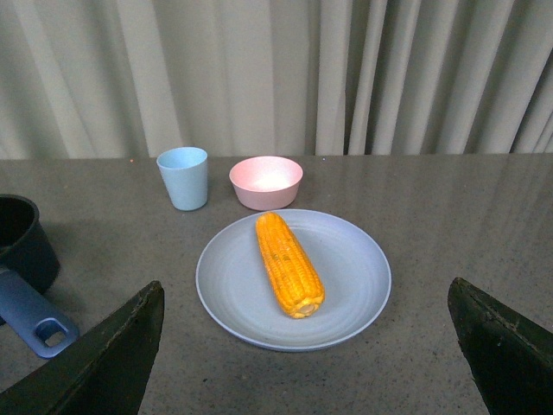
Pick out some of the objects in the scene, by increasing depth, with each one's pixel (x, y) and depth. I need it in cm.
- yellow corn cob: [296, 285]; 35.2 cm
- black mug with blue handle: [29, 265]; 38.3 cm
- light gray plate: [233, 286]; 40.4 cm
- light blue cup: [183, 170]; 50.0 cm
- pink bowl: [260, 183]; 61.2 cm

